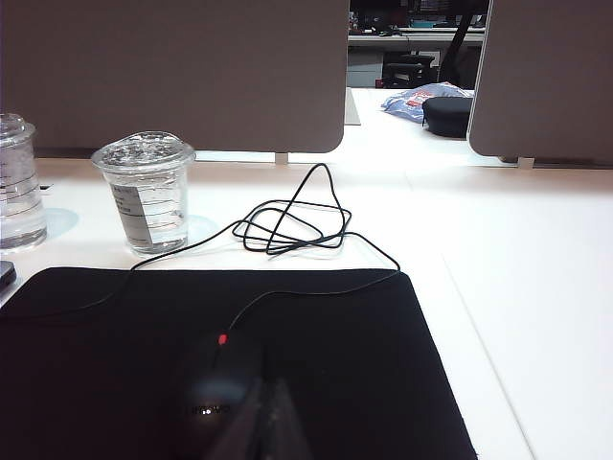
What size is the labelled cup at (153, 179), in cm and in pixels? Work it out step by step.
True size ≈ 12.6 cm
Edge pixels: (133, 134), (182, 244)
Apparent size = √((182 - 133)² + (244 - 134)²) = 120 px
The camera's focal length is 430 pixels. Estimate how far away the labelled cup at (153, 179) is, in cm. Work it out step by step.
Distance = focal length · true size / apparent size = 430 · 12.6 / 120 = 45.1 cm
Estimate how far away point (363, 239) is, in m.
0.505
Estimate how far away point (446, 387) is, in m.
0.303
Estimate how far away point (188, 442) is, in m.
0.247
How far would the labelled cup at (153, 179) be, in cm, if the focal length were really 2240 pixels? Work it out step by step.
Distance = focal length · true size / apparent size = 2240 · 12.6 / 120 = 235.2 cm
